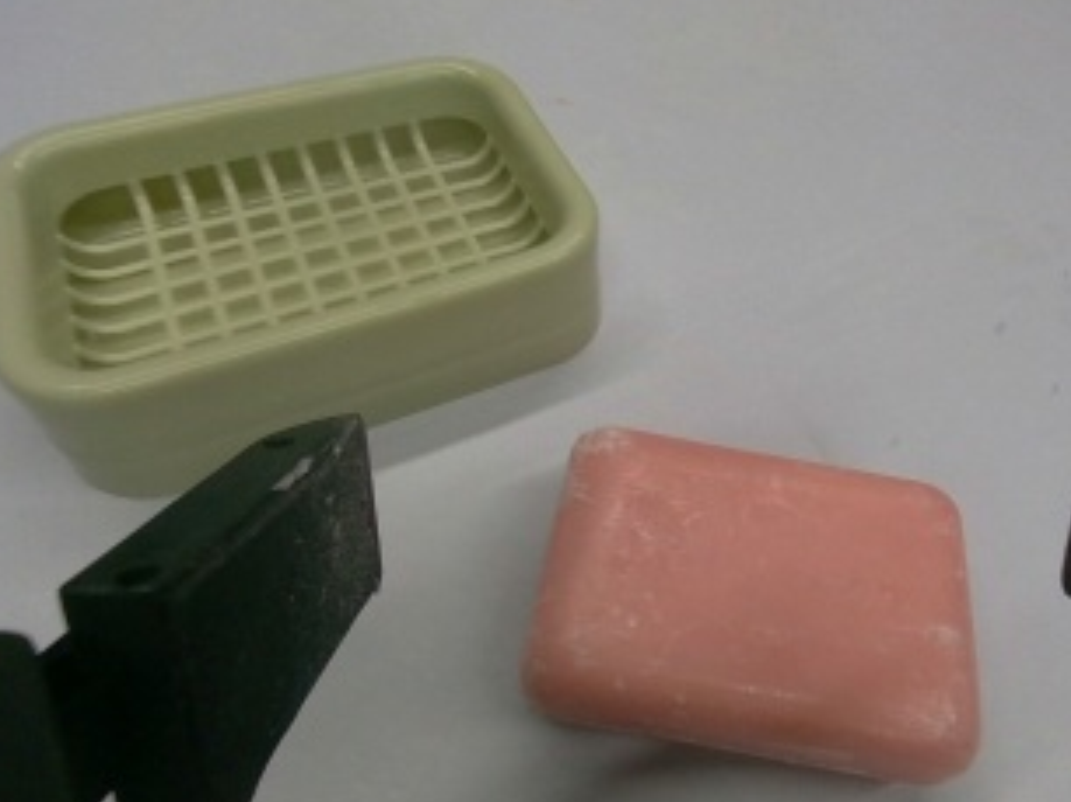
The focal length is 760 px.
How much jaw opening does the pink soap bar require?
Answer:
5.0 centimetres.
Is the pale yellow-green soap dish or is the pink soap bar the farther one from the camera?
Answer:
The pale yellow-green soap dish.
What is the longest measurement of the pink soap bar?
Answer:
7.3 centimetres.
